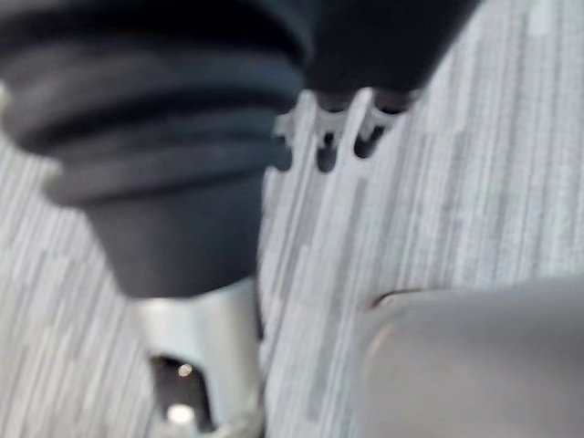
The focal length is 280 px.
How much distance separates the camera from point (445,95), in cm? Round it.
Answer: Roughly 58 cm
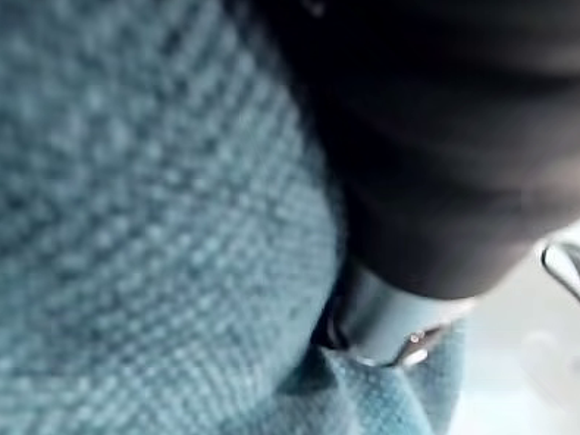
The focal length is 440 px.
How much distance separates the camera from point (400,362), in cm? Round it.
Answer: Roughly 9 cm
